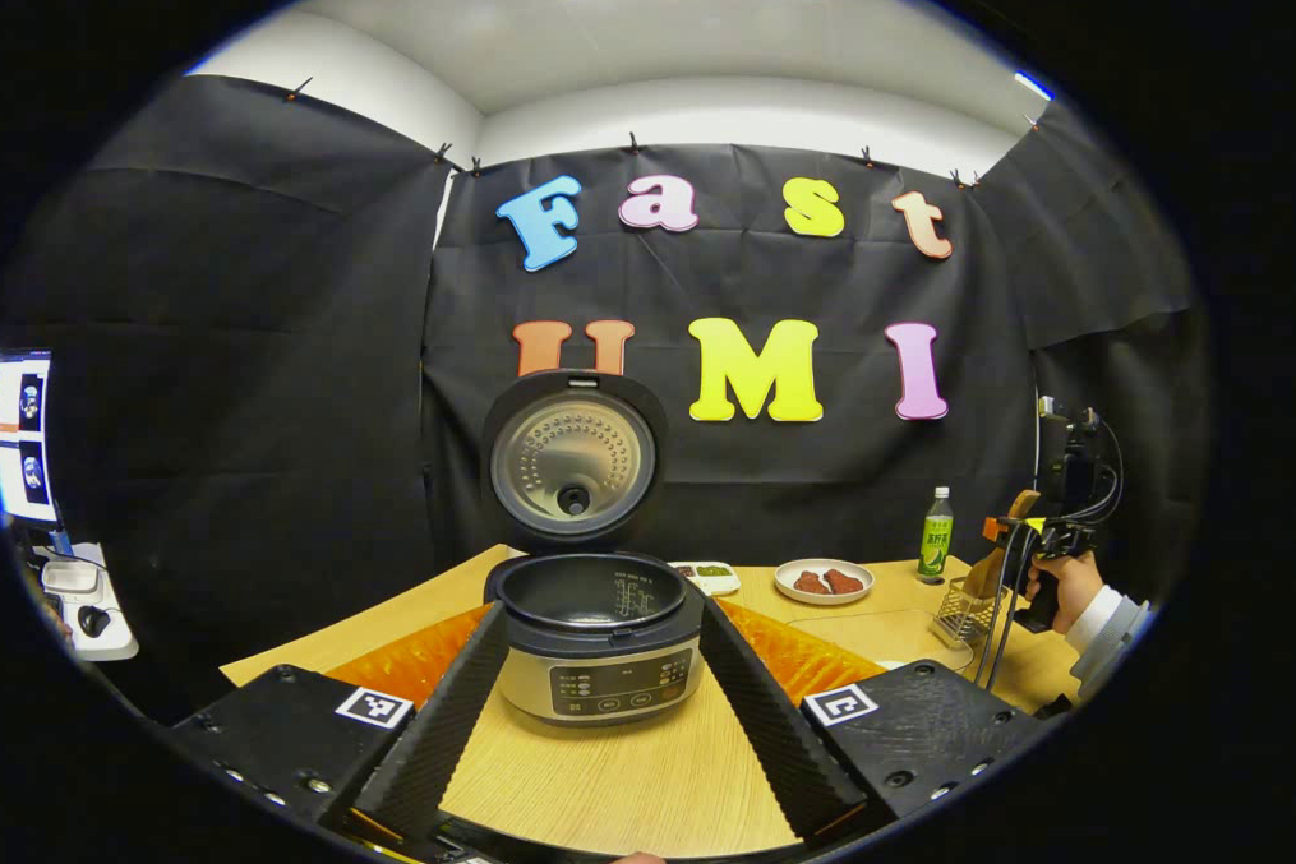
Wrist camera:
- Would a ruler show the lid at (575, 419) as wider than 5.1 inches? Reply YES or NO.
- YES
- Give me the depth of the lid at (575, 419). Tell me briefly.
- Around 17.9 inches.
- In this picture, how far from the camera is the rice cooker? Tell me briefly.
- It's about 10.5 inches away.
